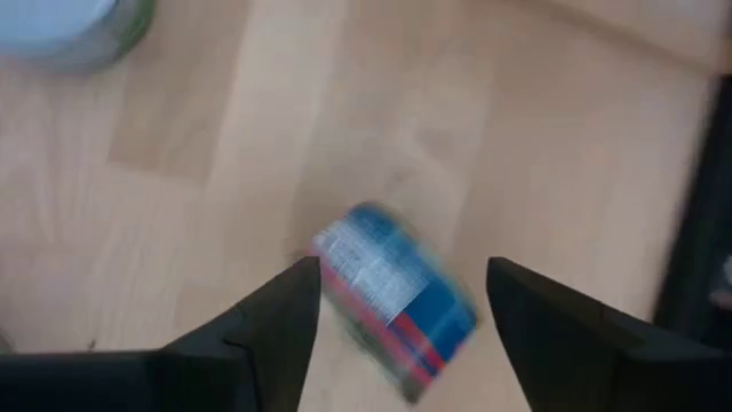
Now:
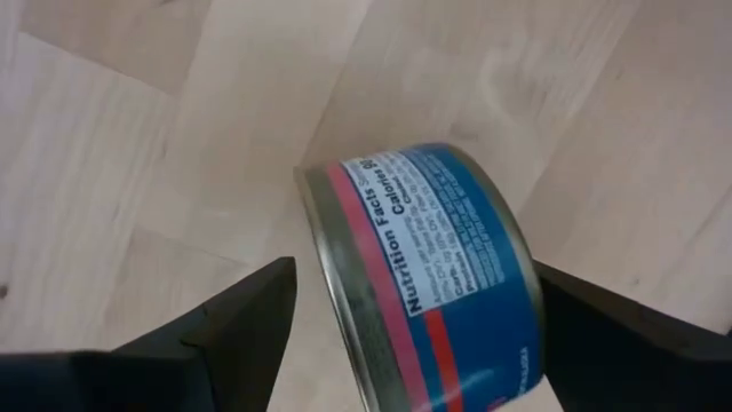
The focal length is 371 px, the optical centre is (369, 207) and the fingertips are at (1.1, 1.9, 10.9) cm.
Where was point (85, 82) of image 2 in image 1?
[145, 186]
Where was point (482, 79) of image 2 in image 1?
[404, 141]
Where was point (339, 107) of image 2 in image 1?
[309, 178]
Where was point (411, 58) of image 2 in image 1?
[353, 138]
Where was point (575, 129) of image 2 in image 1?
[482, 161]
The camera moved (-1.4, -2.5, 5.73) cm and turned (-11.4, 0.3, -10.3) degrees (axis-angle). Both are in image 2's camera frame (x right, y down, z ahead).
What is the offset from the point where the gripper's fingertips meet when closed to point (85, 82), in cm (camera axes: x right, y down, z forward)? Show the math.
Same point in image 1: (145, 186)
Lens distortion: small
Without the rotation = (145, 186) rotated by (11.4, -0.3, 10.3) degrees = (147, 68)
Disparity in x = 147 - 85 = 62 px
Pixels from centre = 147 - 369 = -222 px
Depth = (focal length * move right - pixels from centre * move ahead) / disparity = (371 * (-1.4) - (-222) * 5.73) / 62 = (-519.4 - (-1272.06)) / 62 = 752.66 / 62 = 12.1 cm
Right of the camera = (x - centre x) * depth / focal length = (85 - 369) * 12.1 / 371 = -9.3 cm
Down from the camera = (y - centre y) * depth / focal length = (82 - 207) * 12.1 / 371 = -4.1 cm
From the fingertips = (right, down, depth) - fingertips = (-9.3, -4.1, 12.1) - (1.1, 1.9, 10.9) = (-10.4, -6.0, 1.2) cm
Is that point where the fingertips would close? no
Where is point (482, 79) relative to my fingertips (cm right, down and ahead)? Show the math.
Same point in image 1: (404, 141)
Lens distortion: small
Without the rotation = (404, 141) rotated by (11.4, -0.3, 10.3) degrees = (423, 69)
Disparity in x = 423 - 482 = -59 px
Pixels from centre = 423 - 369 = 54 px
Depth = (focal length * move right - pixels from centre * move ahead) / disparity = (371 * (-1.4) - 54 * 5.73) / (-59) = (-519.4 - 309.42) / (-59) = -828.82 / (-59) = 14.0 cm
Right of the camera = (x - centre x) * depth / focal length = (482 - 369) * 14.0 / 371 = 4.3 cm
Down from the camera = (y - centre y) * depth / focal length = (79 - 207) * 14.0 / 371 = -4.8 cm
From the fingertips = (right, down, depth) - fingertips = (4.3, -4.8, 14.0) - (1.1, 1.9, 10.9) = (3.2, -6.7, 3.1) cm
Is that point where the fingertips would close? no
